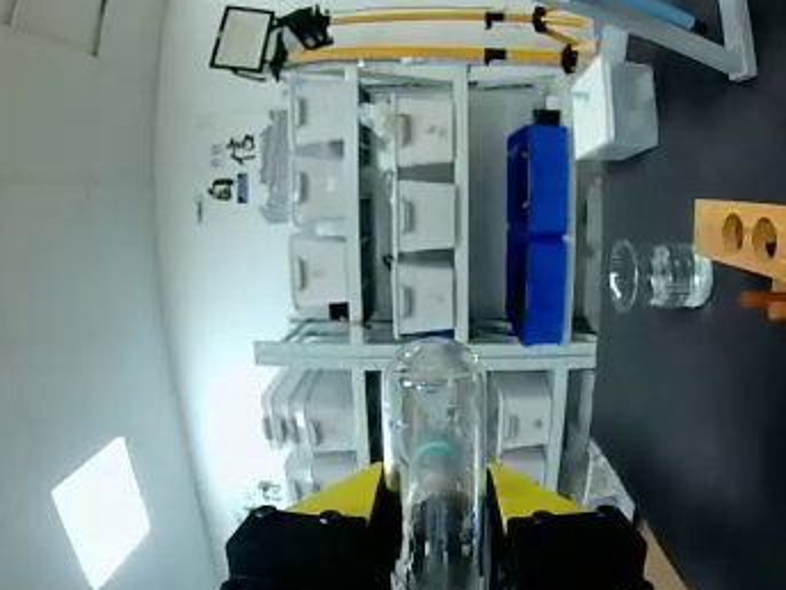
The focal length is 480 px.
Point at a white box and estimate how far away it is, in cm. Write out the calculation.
Location: (421, 204)
Endpoints: (424, 184), (424, 250)
Apparent size = 250 - 184 = 66 px
Actual size ~ 24.4 cm
Depth = focal length * actual size / apparent size = 480 * 24.4 / 66 = 177.5 cm
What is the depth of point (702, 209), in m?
0.26
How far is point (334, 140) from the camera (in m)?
1.82
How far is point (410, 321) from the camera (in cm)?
184.6
